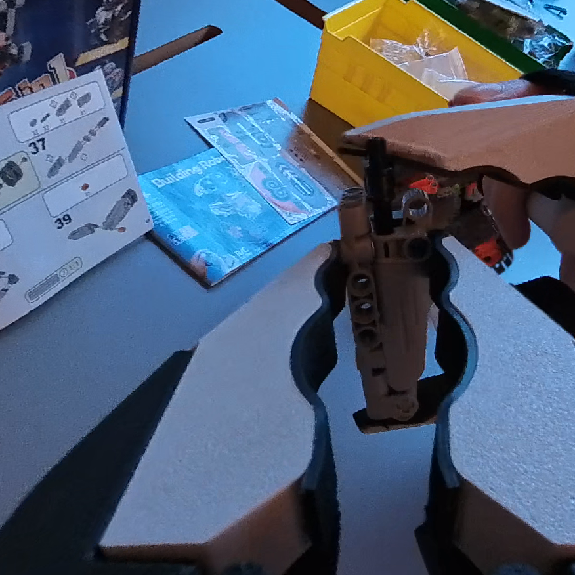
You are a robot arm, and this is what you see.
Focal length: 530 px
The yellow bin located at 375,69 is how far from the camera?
59.1cm
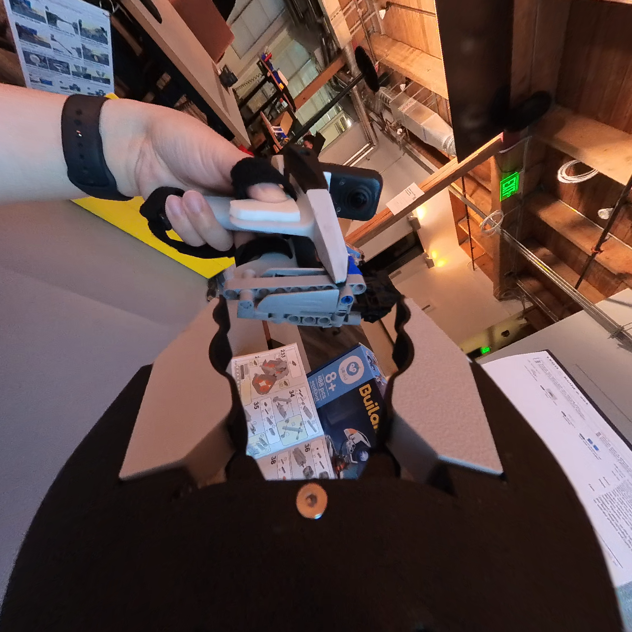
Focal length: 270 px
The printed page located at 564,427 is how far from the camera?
40.7cm
